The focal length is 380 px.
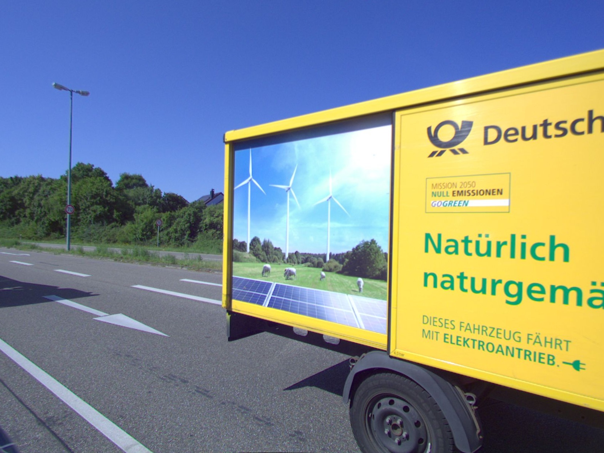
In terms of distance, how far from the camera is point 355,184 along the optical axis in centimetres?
241

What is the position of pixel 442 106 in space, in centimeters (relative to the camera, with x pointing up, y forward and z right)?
(62, 206, 74)

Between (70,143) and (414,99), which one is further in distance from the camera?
(70,143)

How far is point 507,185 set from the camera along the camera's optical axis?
1904 mm

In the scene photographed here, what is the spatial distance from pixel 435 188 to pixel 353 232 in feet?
1.77

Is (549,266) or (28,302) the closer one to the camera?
(549,266)

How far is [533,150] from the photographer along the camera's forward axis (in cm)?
184

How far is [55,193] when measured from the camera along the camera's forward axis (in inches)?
2191

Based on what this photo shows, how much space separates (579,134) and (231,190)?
2.32 meters

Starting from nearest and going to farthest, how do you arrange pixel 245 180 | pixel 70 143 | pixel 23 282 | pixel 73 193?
1. pixel 245 180
2. pixel 23 282
3. pixel 70 143
4. pixel 73 193

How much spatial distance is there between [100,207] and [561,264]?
5634 centimetres

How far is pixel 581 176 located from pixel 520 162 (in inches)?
9.7

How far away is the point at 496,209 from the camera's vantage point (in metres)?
1.93

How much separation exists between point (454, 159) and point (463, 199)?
210 millimetres

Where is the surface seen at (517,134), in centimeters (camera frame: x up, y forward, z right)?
(43, 187, 102)

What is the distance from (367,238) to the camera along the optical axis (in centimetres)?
234

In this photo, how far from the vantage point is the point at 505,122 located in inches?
74.6

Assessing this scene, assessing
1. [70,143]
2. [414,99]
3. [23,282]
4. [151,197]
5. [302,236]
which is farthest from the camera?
[151,197]

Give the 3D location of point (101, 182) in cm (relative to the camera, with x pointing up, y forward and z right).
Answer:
(643, 5427, -3005)

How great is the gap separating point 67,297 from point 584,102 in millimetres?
9284

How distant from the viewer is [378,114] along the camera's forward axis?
90.6 inches

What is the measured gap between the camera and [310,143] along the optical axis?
2671 mm

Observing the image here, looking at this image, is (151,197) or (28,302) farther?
(151,197)
